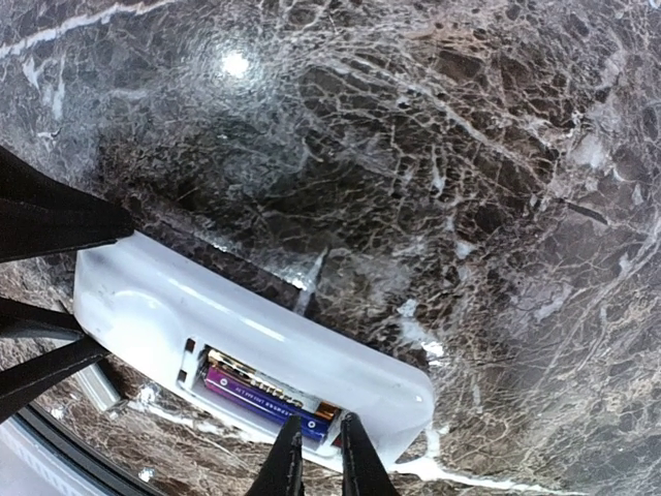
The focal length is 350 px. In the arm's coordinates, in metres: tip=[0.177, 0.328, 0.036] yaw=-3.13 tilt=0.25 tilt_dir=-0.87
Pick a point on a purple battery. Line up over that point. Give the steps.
Purple battery: at (263, 398)
Where the gripper would land: (333, 380)
Offset right in the picture ≈ -0.019 m
Offset up in the picture ≈ 0.003 m
Picture right, in the arm's axes = (cos(yaw), sin(yaw)) = (cos(-3.13), sin(-3.13)) = (-1.000, -0.012)
Picture up, in the arm's axes = (-sin(yaw), cos(yaw)) = (0.012, -1.000)
Move = offset right × picture right + offset up × picture up = -0.019 × (-1.000, -0.012) + 0.003 × (0.012, -1.000) = (0.019, -0.003) m
New position = tip + move = (0.177, 0.328) + (0.019, -0.003) = (0.196, 0.325) m
Length of the move = √(0.019² + (-0.003)²) = 0.019 m
Lined up already (within 0.02 m)? 0.019 < 0.02, so yes
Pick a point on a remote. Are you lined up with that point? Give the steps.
Remote: at (257, 326)
Where the gripper would land: (333, 380)
Offset right in the picture ≈ -0.020 m
Offset up in the picture ≈ 0.028 m
Picture right, in the arm's axes = (cos(yaw), sin(yaw)) = (cos(-3.13), sin(-3.13)) = (-1.000, -0.012)
Picture up, in the arm's axes = (-sin(yaw), cos(yaw)) = (0.012, -1.000)
Move = offset right × picture right + offset up × picture up = -0.020 × (-1.000, -0.012) + 0.028 × (0.012, -1.000) = (0.020, -0.028) m
New position = tip + move = (0.177, 0.328) + (0.020, -0.028) = (0.197, 0.300) m
Length of the move = √(0.020² + (-0.028)²) = 0.034 m
Lined up (within 0.02 m)? 0.034 ≥ 0.02, so no
